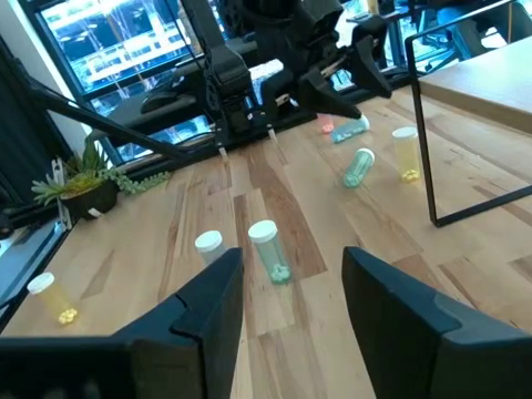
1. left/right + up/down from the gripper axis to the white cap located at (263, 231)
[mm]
13 left / 88 down
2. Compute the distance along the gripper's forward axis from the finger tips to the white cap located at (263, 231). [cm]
20.6
